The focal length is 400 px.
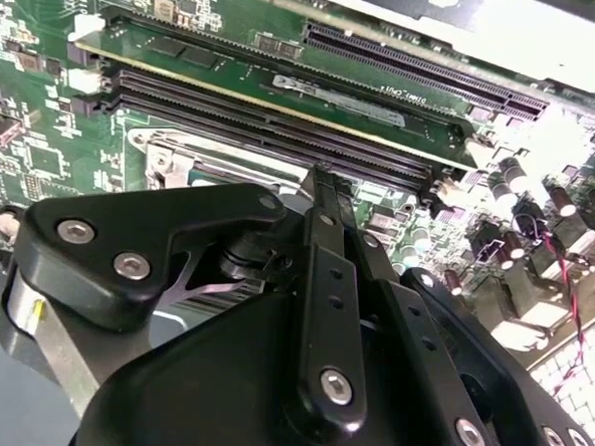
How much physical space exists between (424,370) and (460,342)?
0.109 ft

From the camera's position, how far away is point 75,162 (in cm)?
18.8

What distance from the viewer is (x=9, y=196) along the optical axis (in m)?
0.208

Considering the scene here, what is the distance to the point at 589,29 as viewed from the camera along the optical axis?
0.228 feet

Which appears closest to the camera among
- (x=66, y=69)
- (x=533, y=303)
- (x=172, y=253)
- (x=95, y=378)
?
(x=95, y=378)

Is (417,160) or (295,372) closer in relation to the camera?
(295,372)

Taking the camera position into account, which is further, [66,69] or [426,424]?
[66,69]

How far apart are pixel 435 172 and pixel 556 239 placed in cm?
7.1

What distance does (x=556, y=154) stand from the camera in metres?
0.160

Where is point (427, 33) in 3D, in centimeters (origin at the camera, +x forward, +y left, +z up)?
(7.2, -2.4, 3.5)

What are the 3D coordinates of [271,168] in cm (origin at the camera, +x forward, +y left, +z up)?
(17.6, 1.1, 2.4)

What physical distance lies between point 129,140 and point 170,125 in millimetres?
22

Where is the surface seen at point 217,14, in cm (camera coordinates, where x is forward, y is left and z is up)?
(13.8, 2.8, 7.4)

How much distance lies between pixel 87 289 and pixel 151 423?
26mm

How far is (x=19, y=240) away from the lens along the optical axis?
71 millimetres

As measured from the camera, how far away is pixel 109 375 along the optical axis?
0.064 meters

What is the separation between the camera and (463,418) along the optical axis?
0.067 m

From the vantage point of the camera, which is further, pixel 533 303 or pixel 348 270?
pixel 533 303

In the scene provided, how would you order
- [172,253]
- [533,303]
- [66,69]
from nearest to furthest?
[172,253] < [66,69] < [533,303]

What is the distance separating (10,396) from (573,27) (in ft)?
0.853

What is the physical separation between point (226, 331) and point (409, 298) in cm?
4.6

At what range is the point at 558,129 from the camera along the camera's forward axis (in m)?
0.153

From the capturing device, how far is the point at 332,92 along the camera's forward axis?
140mm
